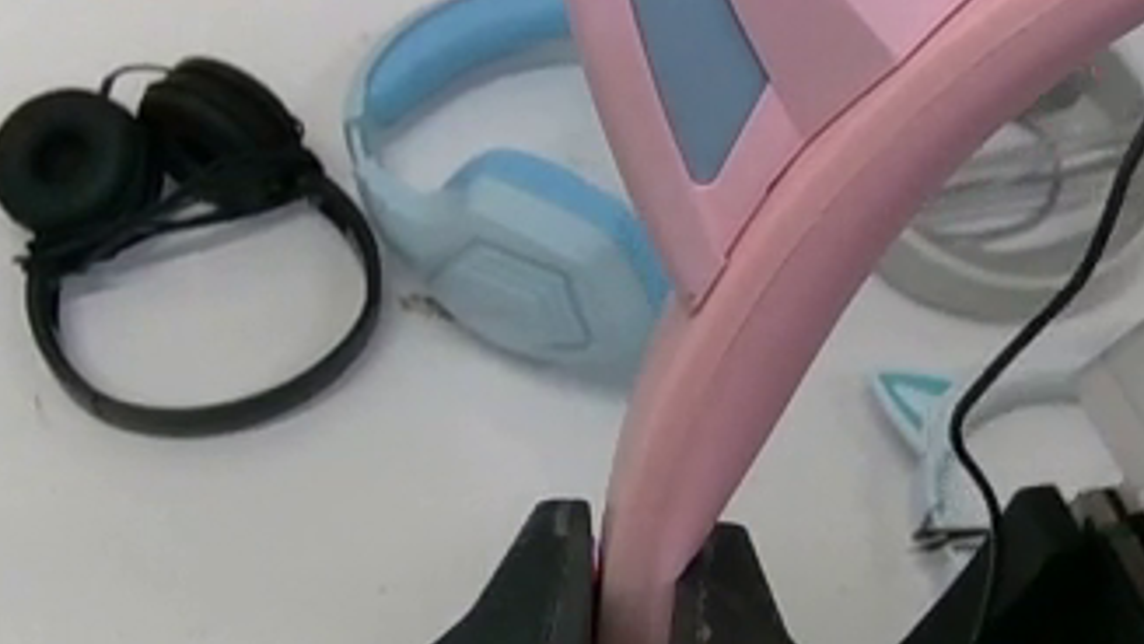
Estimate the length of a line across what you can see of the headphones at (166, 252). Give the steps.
Real size ≈ 14.2 cm
Edges: (27, 292), (350, 201)
Apparent size = √((350 - 27)² + (292 - 201)²) = 336 px
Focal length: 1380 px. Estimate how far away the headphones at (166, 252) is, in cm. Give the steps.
Depth = focal length · real size / apparent size = 1380 · 14.2 / 336 = 58.3 cm
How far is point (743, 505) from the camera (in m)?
0.63
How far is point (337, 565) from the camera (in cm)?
57.3
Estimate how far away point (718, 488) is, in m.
0.12
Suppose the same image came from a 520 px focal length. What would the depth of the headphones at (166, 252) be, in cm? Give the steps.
Depth = focal length · real size / apparent size = 520 · 14.2 / 336 = 22.0 cm
